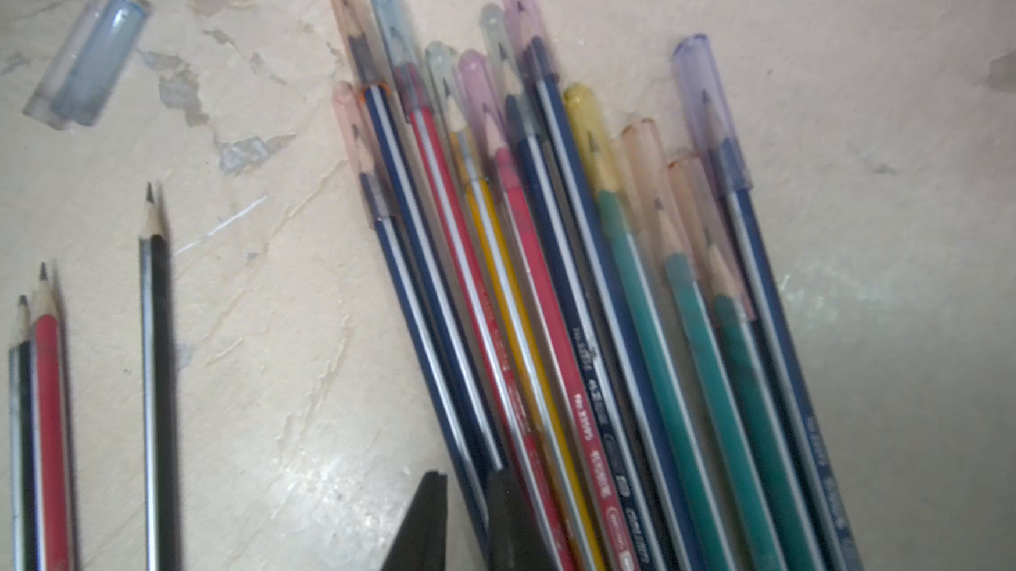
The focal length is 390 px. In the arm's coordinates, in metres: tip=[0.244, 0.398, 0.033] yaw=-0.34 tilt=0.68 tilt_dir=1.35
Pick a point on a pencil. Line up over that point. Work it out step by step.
Pencil: at (50, 417)
Spot straight below the gripper: (474, 486)
Offset right in the picture ≈ -0.137 m
Offset up in the picture ≈ 0.014 m
Picture right, in the arm's axes = (cos(yaw), sin(yaw)) = (cos(-0.34), sin(-0.34)) = (0.943, -0.333)
Picture up, in the arm's axes = (-sin(yaw), cos(yaw)) = (0.333, 0.943)
Move = offset right × picture right + offset up × picture up = -0.137 × (0.943, -0.333) + 0.014 × (0.333, 0.943) = (-0.125, 0.059) m
Target = tip + move = (0.244, 0.398) + (-0.125, 0.059) = (0.119, 0.457) m
Distance to move = √((-0.125)² + 0.059²) = 0.138 m
Lined up before moving (within 0.02 m)? 0.138 ≥ 0.02, so no
